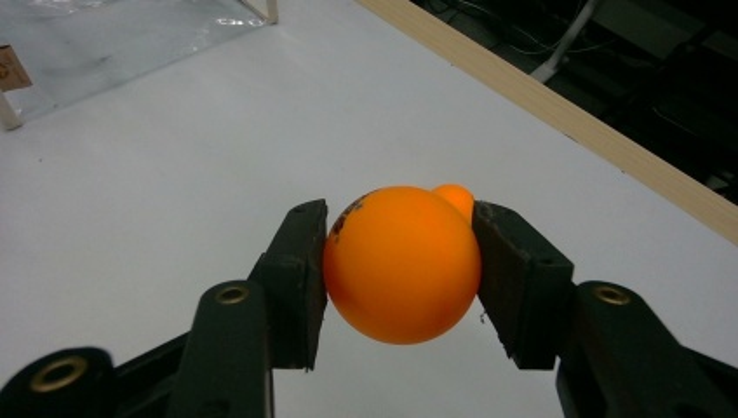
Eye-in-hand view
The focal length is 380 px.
For this image, determine the depth of the orange ball at pixel (402, 263). (Unit: mm)
It may not be in the frame, in which case answer "missing".
=> 76 millimeters.
